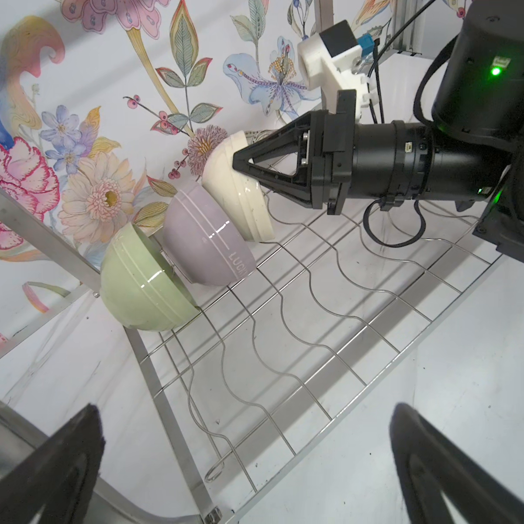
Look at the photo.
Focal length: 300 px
Now find how far the lavender bowl near (205, 246) is from the green bowl near (147, 299). Give it in inches. -> 2.7
Judging by the image, how wide do you think the green bowl near (147, 299) is, in inches? -> 2.9
Camera distance of the dish rack near (290, 341), in inches? -> 12.6
